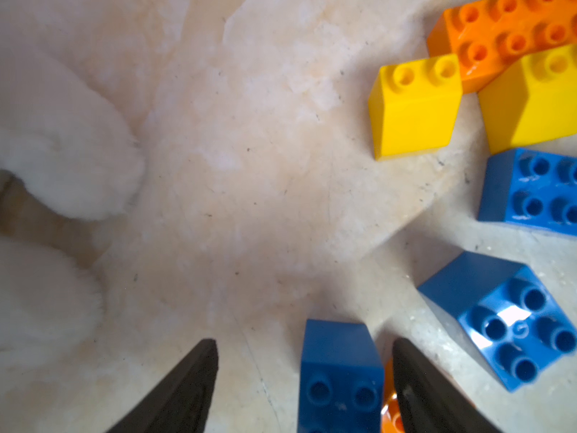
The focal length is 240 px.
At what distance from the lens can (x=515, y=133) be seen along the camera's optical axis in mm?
103

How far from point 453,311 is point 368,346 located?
3.6 centimetres

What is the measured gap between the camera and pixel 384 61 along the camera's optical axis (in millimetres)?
125

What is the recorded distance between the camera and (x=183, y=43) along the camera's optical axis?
14.0 cm

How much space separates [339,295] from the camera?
129 millimetres

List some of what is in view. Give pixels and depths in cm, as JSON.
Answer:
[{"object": "small blue brick", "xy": [339, 374], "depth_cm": 8.4}]

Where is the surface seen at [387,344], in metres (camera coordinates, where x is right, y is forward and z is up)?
(0.052, 0.125, -0.063)

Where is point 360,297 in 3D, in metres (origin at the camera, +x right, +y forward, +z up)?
(0.038, 0.127, -0.040)

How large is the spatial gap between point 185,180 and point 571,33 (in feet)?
0.632

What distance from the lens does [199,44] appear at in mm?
139

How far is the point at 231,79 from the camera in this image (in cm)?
13.6

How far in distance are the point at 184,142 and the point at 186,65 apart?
0.041 m

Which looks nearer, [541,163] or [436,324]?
[541,163]

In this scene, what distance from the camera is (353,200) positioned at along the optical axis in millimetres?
128

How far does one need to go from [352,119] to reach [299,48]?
0.047 m

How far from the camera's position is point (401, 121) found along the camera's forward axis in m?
0.104

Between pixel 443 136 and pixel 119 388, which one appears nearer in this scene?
pixel 443 136

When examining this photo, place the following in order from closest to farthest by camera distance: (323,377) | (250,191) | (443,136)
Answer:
(323,377) → (443,136) → (250,191)
